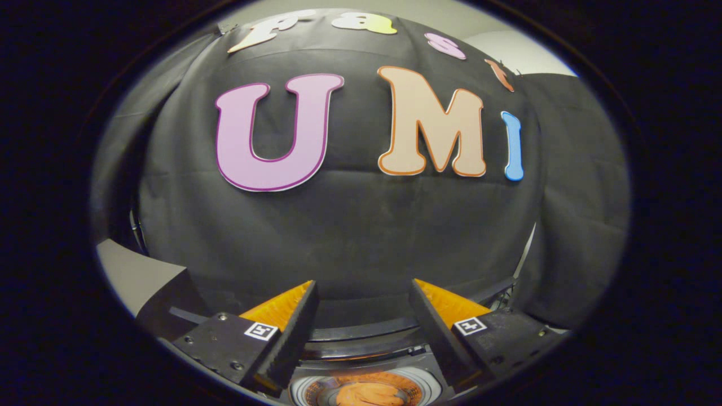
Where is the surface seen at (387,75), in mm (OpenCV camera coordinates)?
(50, -336, 294)

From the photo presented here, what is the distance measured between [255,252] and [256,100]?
369 mm

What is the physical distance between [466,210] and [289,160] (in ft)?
1.369

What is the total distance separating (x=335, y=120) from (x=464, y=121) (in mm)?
306

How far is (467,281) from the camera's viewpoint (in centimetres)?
46.3

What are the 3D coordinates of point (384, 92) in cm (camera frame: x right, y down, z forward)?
(4.3, -28.4, 31.2)

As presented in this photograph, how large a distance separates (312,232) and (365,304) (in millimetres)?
249

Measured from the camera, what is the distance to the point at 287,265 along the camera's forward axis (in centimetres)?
35.4

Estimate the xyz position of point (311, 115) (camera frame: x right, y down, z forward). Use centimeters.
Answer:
(-10.0, -20.7, 29.7)

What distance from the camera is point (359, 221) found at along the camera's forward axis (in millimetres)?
362

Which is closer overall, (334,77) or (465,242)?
(334,77)

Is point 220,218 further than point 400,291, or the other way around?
point 400,291

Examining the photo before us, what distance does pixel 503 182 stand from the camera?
0.427 metres

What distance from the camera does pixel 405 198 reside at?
36.9cm

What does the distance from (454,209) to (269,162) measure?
0.412 metres

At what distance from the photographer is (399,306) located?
1.356 feet

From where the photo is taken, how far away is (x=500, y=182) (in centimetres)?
42.2

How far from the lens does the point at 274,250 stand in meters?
0.342

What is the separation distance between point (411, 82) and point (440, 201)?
323 millimetres

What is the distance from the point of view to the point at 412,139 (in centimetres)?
33.7
